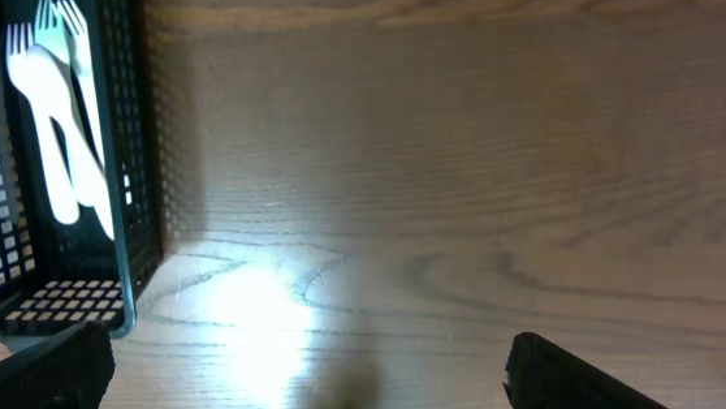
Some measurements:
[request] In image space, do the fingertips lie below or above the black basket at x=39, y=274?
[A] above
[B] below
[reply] B
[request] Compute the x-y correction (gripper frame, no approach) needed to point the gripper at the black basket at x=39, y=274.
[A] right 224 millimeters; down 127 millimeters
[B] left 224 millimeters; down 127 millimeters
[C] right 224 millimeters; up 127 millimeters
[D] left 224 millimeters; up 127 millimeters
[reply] B
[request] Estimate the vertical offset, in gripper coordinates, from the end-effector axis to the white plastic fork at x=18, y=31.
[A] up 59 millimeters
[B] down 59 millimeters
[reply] A
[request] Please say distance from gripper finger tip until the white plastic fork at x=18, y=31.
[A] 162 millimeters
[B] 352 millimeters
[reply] B
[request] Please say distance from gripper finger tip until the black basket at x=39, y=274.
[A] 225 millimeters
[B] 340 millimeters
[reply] B
